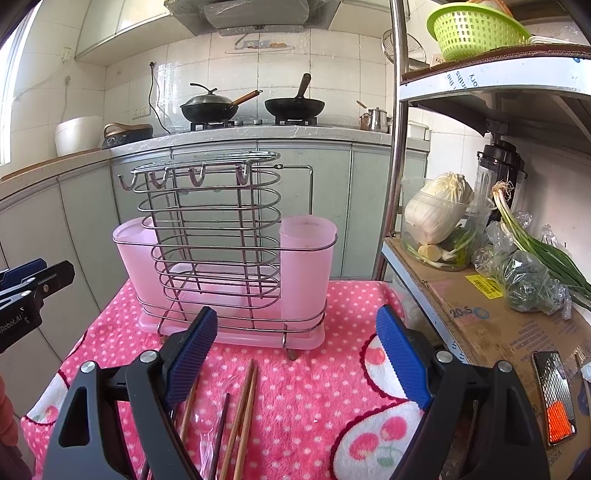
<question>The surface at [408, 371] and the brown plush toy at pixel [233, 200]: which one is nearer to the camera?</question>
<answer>Not found.</answer>
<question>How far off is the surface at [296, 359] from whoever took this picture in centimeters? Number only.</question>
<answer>28.1</answer>
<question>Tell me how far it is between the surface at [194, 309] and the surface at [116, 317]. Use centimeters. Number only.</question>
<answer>17.0</answer>
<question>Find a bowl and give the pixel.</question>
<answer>[438, 213]</answer>
